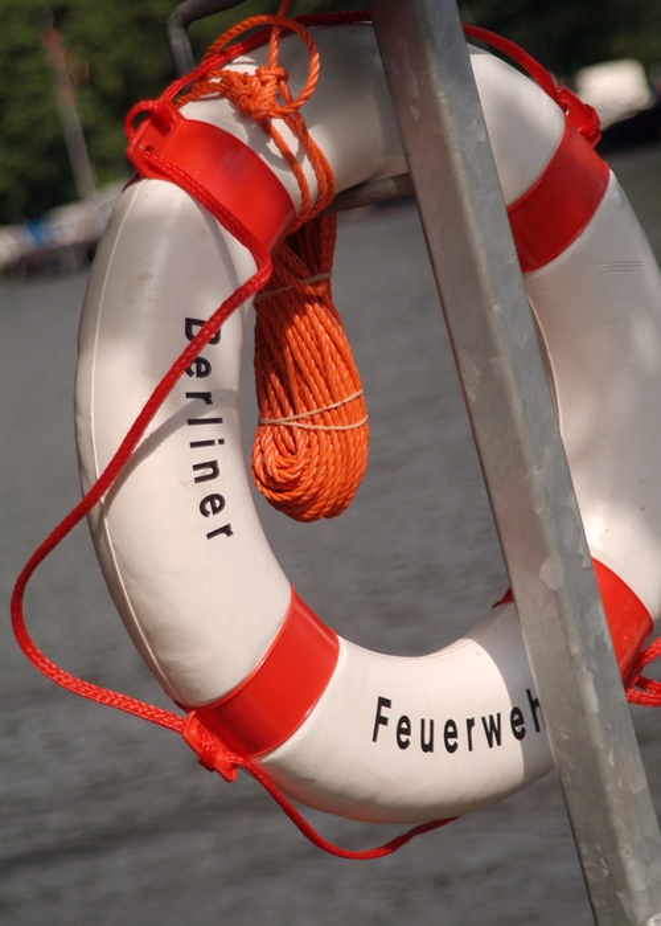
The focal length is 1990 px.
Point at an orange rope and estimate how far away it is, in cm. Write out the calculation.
Location: (306, 385)
Endpoints: (303, 226), (311, 520)
Size in the image = sqrt((311 - 303)^2 + (520 - 226)^2) = 294 px
Real size: about 27.9 cm
Distance from the camera = focal length * real size / size in the image = 1990 * 27.9 / 294 = 188.8 cm
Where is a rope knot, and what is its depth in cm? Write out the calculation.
Location: (255, 91)
Endpoints: (220, 84), (287, 107)
Size in the image = sqrt((287 - 220)^2 + (107 - 84)^2) = 71 px
Real size: about 6.1 cm
Distance from the camera = focal length * real size / size in the image = 1990 * 6.1 / 71 = 171.0 cm
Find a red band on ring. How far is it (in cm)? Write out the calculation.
Location: (276, 687)
Endpoints: (229, 748), (324, 625)
Size in the image = sqrt((324 - 229)^2 + (748 - 625)^2) = 155 px
Real size: about 13.5 cm
Distance from the camera = focal length * real size / size in the image = 1990 * 13.5 / 155 = 173.3 cm
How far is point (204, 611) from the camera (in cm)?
167.8
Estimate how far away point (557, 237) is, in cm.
190.3
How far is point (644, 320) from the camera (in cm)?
195.0
